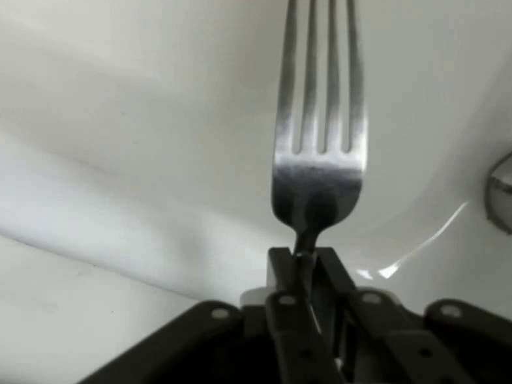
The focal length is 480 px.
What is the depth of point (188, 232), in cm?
22.4
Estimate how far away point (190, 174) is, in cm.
22.0
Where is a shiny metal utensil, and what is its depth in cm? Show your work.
Location: (319, 171)
Endpoints: (276, 117), (366, 122)
Size in pixels = √((366 − 276)² + (122 − 117)²) = 90 px
Real size ≈ 2.5 cm
Distance = focal length × real size / size in pixels = 480 × 2.5 / 90 = 13.3 cm
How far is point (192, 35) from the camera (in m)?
0.197
